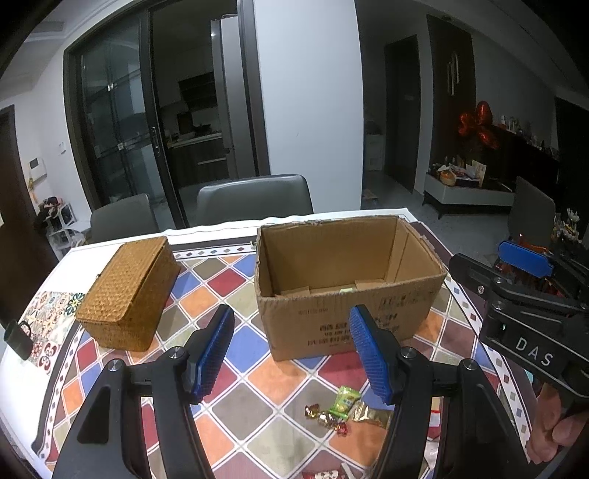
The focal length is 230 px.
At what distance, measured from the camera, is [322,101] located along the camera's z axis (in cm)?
107.5

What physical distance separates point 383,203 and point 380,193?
0.308m

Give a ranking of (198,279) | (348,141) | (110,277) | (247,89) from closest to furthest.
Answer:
(110,277)
(198,279)
(247,89)
(348,141)

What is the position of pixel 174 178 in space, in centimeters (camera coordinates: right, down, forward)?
(-86.7, -53.7, 145.9)

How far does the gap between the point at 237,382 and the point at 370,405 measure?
191mm

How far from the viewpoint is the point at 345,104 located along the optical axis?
1.089 metres

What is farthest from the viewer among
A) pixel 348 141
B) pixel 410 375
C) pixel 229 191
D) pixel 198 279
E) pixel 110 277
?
pixel 348 141

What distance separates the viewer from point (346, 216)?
2.151 ft

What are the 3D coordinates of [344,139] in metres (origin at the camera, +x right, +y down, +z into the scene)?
(0.319, -0.669, 1.218)

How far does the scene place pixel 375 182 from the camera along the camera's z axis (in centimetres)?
285.9

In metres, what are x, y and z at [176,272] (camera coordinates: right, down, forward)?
(-0.273, 0.052, 0.484)

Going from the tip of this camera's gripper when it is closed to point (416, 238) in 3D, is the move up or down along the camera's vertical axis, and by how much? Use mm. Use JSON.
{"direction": "up", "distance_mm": 52}

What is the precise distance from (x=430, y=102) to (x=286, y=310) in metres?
2.607

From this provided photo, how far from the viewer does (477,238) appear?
1.678 metres

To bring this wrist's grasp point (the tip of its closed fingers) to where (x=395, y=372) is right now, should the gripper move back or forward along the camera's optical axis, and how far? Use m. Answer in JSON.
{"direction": "back", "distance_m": 0.063}

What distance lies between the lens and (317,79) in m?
0.995

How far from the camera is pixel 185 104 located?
2.724 metres

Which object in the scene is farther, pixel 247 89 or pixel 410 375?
pixel 247 89

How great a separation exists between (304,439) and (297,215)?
59.3 centimetres

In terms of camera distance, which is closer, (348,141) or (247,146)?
(348,141)

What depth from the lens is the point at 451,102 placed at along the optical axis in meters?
1.525

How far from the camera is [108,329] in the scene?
0.278 m

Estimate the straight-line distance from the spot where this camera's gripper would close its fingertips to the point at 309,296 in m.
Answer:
0.093

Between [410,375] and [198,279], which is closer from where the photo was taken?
[410,375]

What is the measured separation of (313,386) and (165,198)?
1.686m

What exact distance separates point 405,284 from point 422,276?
0.094 metres

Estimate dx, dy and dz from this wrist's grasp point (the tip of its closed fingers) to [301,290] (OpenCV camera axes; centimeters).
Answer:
(1.8, 3.8, 27.6)
